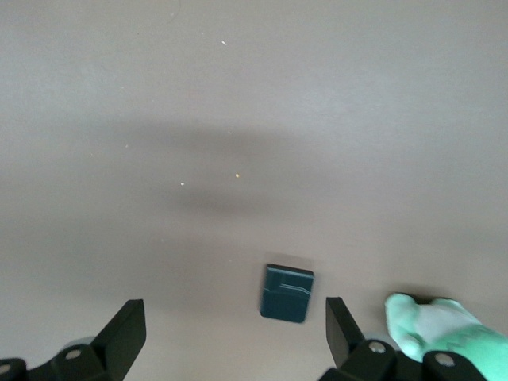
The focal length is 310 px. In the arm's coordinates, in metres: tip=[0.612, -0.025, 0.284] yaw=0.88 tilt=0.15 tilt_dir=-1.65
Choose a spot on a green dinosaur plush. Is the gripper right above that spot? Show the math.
Green dinosaur plush: pixel (438, 325)
Going straight down, the gripper lands at: (271, 193)
Gap right in the picture ≈ 0.204 m
Gap up in the picture ≈ -0.140 m
Picture right, in the arm's axes = (cos(yaw), sin(yaw)) = (cos(0.88), sin(0.88)) = (0.637, 0.771)
Picture up, in the arm's axes = (-sin(yaw), cos(yaw)) = (-0.771, 0.637)
Move = gap right * picture right + gap up * picture up = 0.204 * (0.637, 0.771) + (-0.140) * (-0.771, 0.637) = (0.238, 0.068) m
Goal = tip + move = (0.612, -0.025) + (0.238, 0.068) = (0.850, 0.043) m
Distance to move = sqrt(0.238^2 + 0.068^2) = 0.248 m
Lined up (within 0.02 m)? 0.248 >= 0.02, so no
